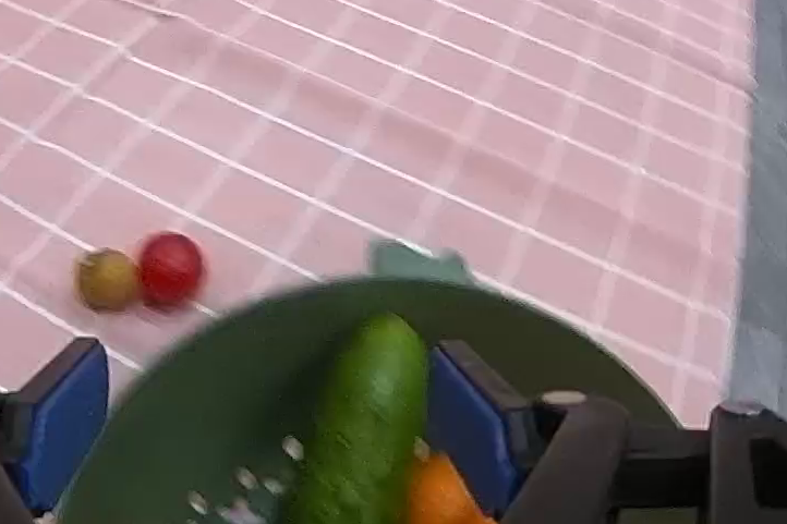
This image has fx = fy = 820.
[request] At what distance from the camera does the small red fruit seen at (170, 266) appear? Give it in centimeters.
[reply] I'd say 32.0 cm.
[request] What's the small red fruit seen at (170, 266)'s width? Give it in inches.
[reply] It's about 1.1 in across.
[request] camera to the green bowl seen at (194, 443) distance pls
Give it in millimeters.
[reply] 252 mm.
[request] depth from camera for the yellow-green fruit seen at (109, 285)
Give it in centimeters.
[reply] Around 31.5 cm.
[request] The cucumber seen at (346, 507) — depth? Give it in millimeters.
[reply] 224 mm, roughly.
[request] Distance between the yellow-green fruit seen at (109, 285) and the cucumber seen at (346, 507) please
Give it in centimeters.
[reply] About 13.6 cm apart.
